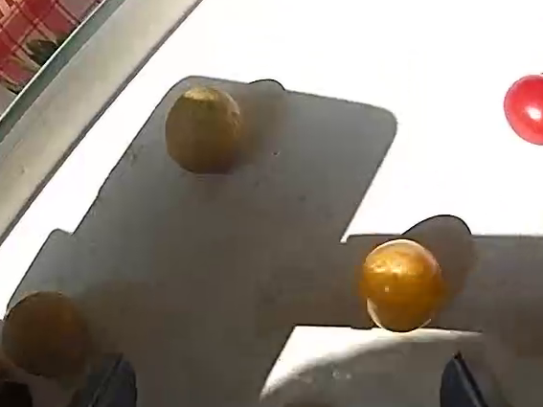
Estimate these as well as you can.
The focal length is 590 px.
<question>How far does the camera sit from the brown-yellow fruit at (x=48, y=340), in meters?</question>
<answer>0.157m</answer>
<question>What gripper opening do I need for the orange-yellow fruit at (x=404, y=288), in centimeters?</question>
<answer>2.0cm</answer>
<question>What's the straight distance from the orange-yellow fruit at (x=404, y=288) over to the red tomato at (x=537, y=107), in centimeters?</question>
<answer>6.7cm</answer>
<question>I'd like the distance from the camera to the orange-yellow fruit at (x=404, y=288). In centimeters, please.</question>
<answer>14.0cm</answer>
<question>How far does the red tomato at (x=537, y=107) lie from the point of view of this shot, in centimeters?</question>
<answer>15.6cm</answer>
